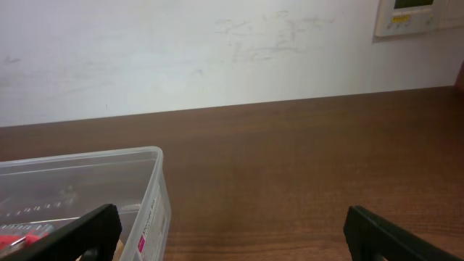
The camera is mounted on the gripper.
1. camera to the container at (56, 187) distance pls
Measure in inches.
12.1 in.
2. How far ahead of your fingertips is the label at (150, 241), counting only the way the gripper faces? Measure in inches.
3.3 in.
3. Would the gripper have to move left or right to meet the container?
Left.
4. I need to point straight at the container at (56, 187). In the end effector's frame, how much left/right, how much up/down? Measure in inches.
Left by 9.0 in / down by 5.0 in.
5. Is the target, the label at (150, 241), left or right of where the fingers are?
Left.
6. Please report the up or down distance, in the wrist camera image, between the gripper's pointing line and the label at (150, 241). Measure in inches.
Down by 4.5 in.
